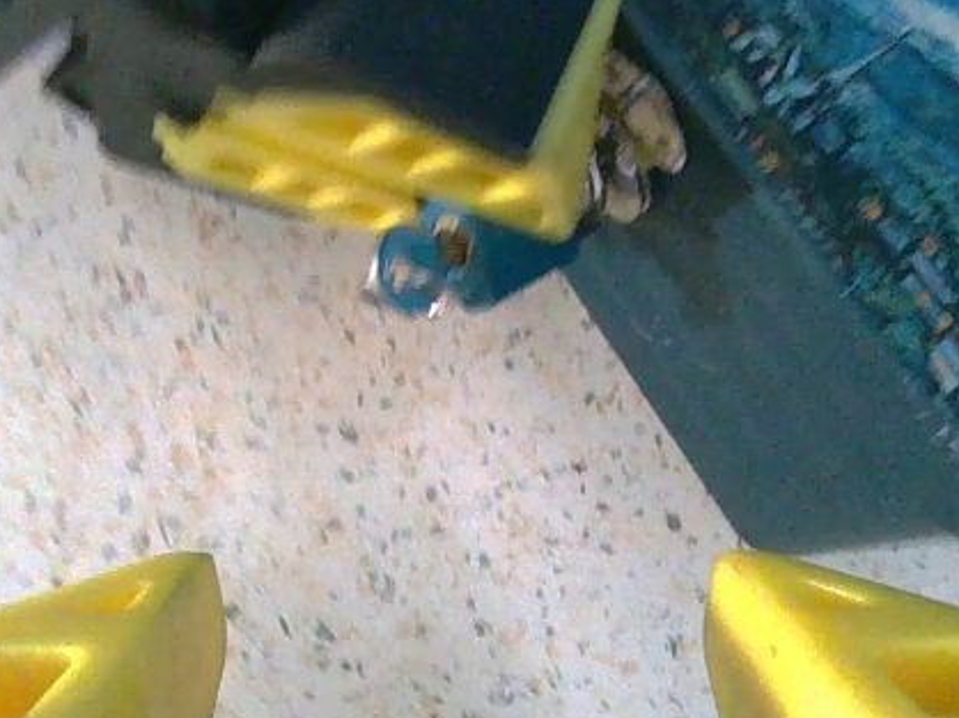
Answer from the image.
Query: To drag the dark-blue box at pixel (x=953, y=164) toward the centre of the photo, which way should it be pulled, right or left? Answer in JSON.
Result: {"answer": "left"}
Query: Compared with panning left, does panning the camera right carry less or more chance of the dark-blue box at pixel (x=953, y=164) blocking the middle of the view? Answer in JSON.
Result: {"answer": "more"}
